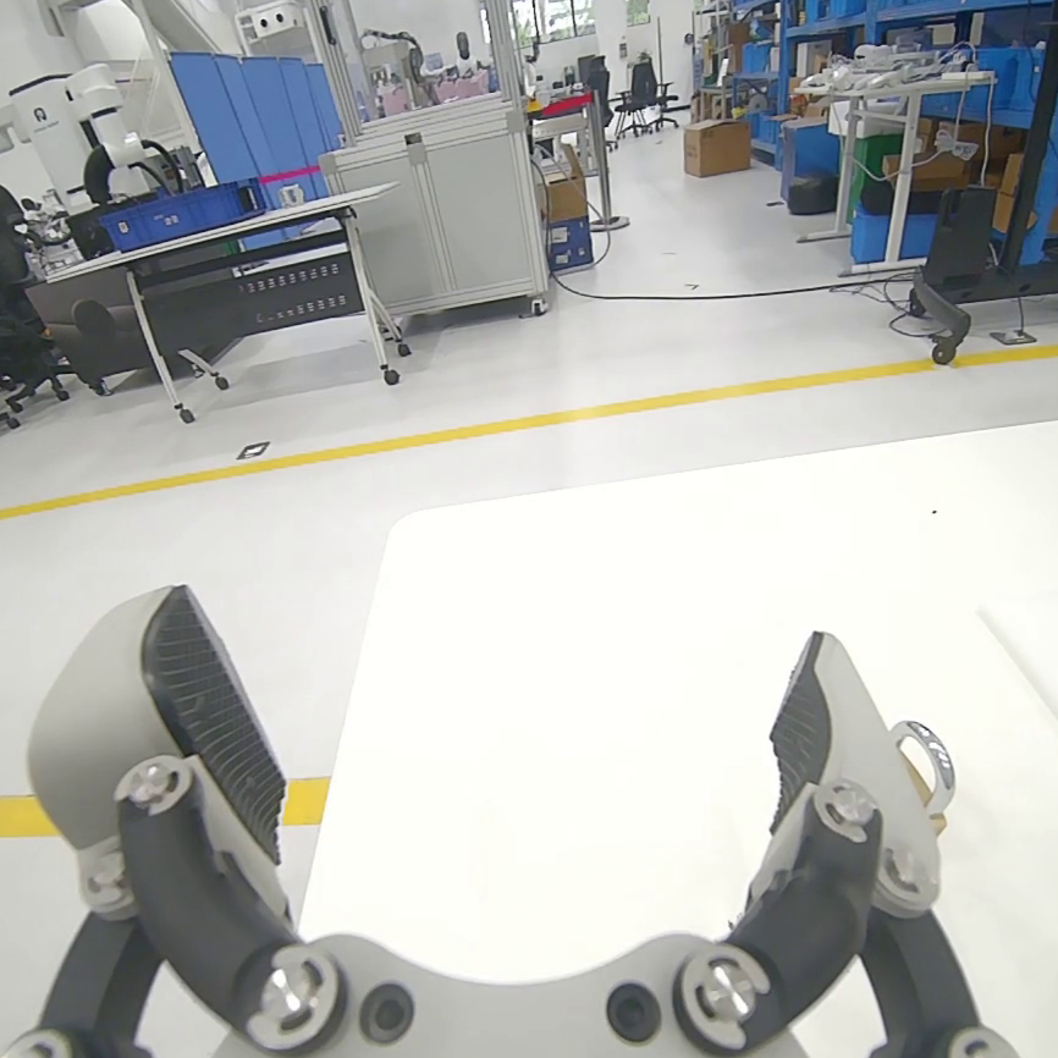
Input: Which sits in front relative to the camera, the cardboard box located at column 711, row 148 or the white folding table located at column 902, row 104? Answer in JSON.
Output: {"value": "white folding table"}
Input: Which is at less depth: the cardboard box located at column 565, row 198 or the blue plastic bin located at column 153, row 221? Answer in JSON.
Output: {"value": "blue plastic bin"}
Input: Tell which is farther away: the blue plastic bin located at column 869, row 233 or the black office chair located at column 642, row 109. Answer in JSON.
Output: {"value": "black office chair"}
